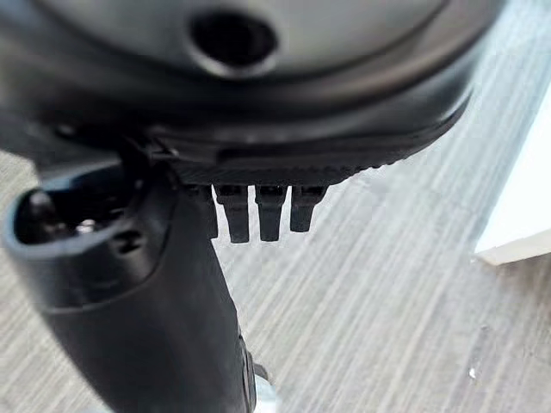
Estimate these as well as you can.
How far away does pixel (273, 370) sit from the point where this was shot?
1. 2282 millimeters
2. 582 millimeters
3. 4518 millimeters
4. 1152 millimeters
2
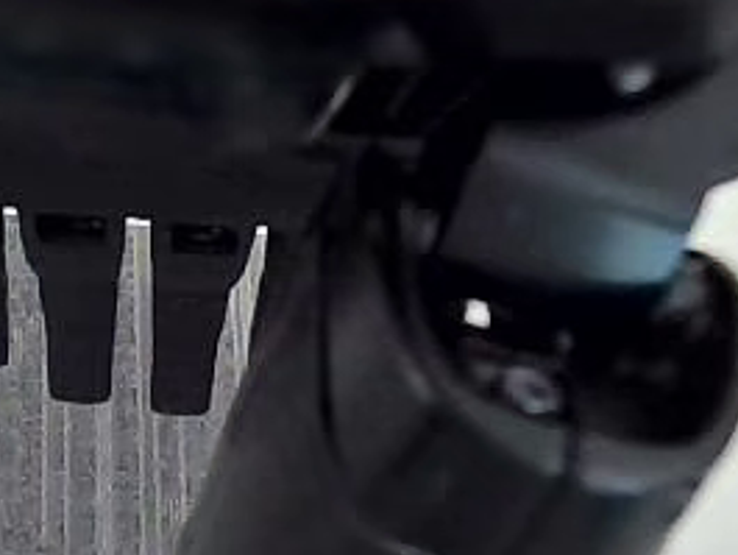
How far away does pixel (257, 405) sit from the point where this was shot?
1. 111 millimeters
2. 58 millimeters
2
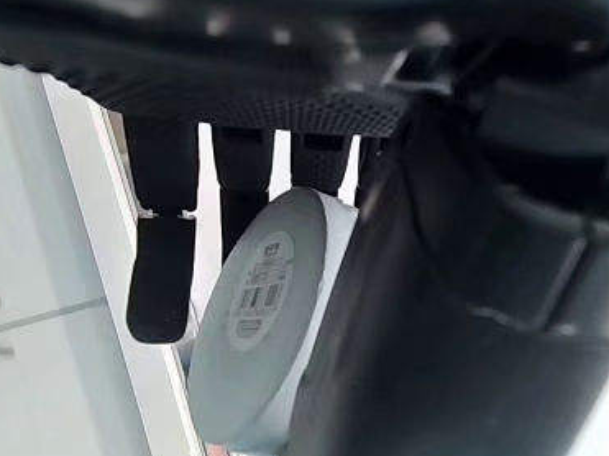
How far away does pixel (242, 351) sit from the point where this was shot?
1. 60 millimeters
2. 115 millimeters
2
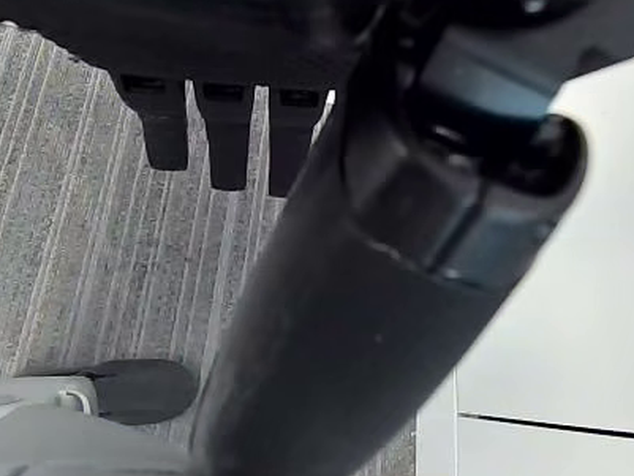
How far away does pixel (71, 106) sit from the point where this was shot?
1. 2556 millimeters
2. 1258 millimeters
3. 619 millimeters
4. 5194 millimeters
3
